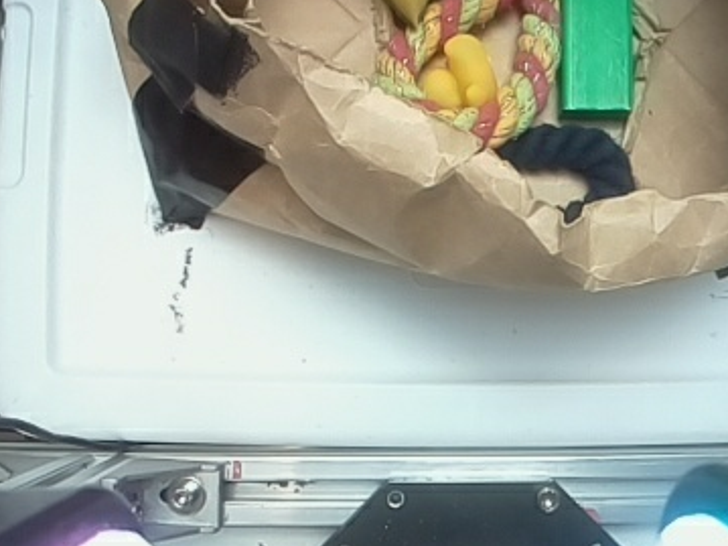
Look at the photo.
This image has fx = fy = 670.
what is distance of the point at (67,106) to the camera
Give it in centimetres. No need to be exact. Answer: About 29 centimetres.
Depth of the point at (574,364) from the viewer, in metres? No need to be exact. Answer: About 0.27 metres.
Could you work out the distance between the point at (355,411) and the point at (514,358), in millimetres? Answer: About 68 millimetres.
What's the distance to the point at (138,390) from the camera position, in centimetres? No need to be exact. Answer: About 28 centimetres.
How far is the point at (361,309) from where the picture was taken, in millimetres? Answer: About 275 millimetres.
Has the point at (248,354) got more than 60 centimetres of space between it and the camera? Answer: No.
